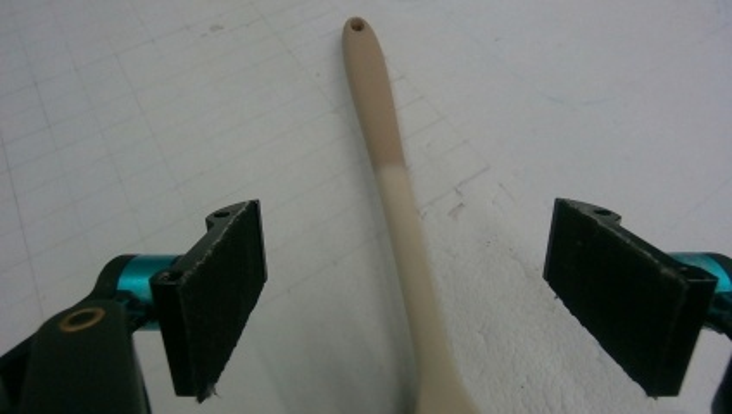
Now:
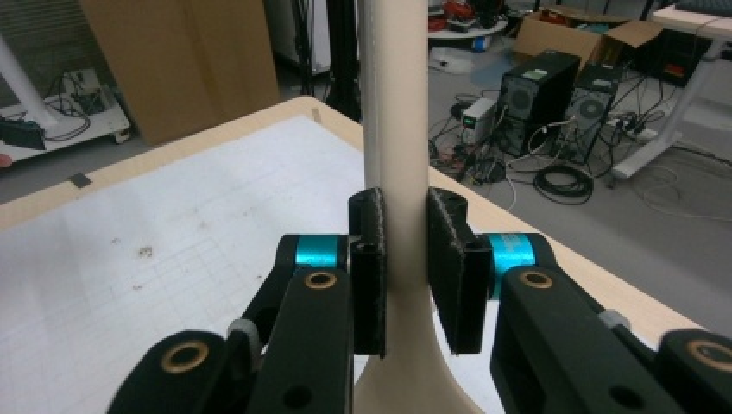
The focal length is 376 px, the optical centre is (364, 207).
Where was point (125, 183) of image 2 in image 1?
out of view
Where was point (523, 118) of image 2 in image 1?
out of view
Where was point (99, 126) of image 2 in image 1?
out of view
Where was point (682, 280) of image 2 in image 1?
out of view
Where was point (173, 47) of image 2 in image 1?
out of view
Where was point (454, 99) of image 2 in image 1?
out of view
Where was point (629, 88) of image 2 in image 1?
out of view
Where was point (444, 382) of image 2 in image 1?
moved
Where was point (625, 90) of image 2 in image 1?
out of view
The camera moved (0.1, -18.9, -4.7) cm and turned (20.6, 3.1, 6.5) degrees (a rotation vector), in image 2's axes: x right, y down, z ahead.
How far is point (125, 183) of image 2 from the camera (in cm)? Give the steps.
Same point in image 1: out of view, so can't triangulate
Depth by eye: about 56.4 cm
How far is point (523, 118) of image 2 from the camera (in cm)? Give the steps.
Same point in image 1: out of view, so can't triangulate
Depth by eye: about 157.3 cm
